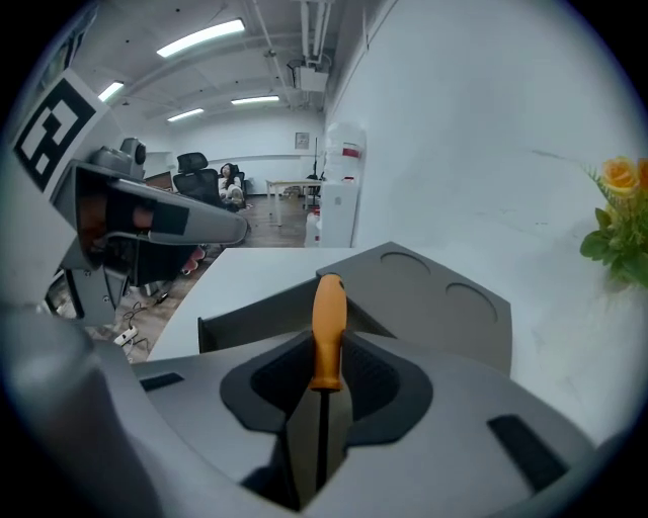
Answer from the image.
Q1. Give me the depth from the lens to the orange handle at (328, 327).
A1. around 10.6 cm

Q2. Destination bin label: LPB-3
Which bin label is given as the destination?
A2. LPB-3

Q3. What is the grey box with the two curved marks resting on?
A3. A white table

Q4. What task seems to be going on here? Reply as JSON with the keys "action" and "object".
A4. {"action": "holding in gripper", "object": "screwdriver"}

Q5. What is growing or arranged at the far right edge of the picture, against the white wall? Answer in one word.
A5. Flowers

